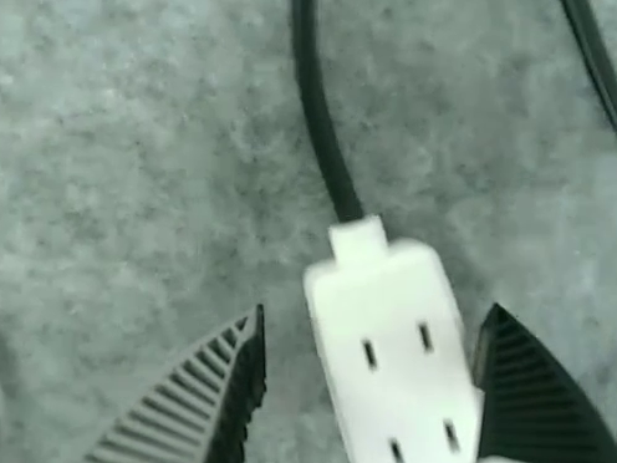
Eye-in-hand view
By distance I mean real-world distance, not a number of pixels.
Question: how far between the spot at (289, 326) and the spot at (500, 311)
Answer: 47 mm

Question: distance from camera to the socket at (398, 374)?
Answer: 116 mm

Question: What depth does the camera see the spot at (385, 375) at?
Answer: 116 mm

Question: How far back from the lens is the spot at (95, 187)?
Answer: 117 mm

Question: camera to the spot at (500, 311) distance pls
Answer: 117 mm

